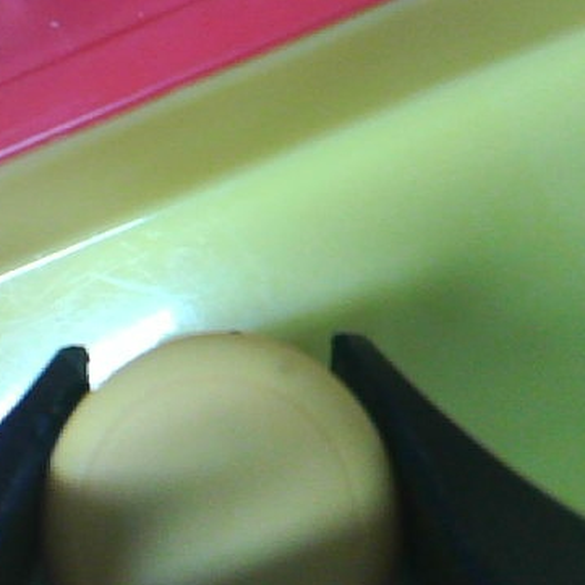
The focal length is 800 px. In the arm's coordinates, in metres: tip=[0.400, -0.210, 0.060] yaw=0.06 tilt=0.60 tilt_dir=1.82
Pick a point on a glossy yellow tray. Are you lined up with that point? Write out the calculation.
Glossy yellow tray: pixel (483, 206)
Going straight down, the gripper lands at: (224, 406)
Error right in the image ≈ 0.047 m
Error up in the image ≈ 0.036 m
Image right, in the arm's axes = (cos(yaw), sin(yaw)) = (cos(0.06), sin(0.06)) = (0.998, 0.060)
Image up, in the arm's axes = (-sin(yaw), cos(yaw)) = (-0.060, 0.998)
Move = error right × image right + error up × image up = 0.047 × (0.998, 0.060) + 0.036 × (-0.060, 0.998) = (0.045, 0.039) m
Target = tip + move = (0.400, -0.210) + (0.045, 0.039) = (0.445, -0.171) m
Length of the move = √(0.045² + 0.039²) = 0.060 m
Lined up (within 0.02 m)? 0.060 ≥ 0.02, so no
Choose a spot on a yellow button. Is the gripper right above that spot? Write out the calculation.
Yellow button: pixel (222, 473)
Going straight down, the gripper lands at: (224, 406)
Error right in the image ≈ 0.004 m
Error up in the image ≈ -0.005 m
Image right, in the arm's axes = (cos(yaw), sin(yaw)) = (cos(0.06), sin(0.06)) = (0.998, 0.060)
Image up, in the arm's axes = (-sin(yaw), cos(yaw)) = (-0.060, 0.998)
Move = error right × image right + error up × image up = 0.004 × (0.998, 0.060) + (-0.005) × (-0.060, 0.998) = (0.004, -0.005) m
Target = tip + move = (0.400, -0.210) + (0.004, -0.005) = (0.404, -0.215) m
Length of the move = √(0.004² + (-0.005)²) = 0.006 m
Lined up (within 0.02 m)? 0.006 < 0.02, so yes
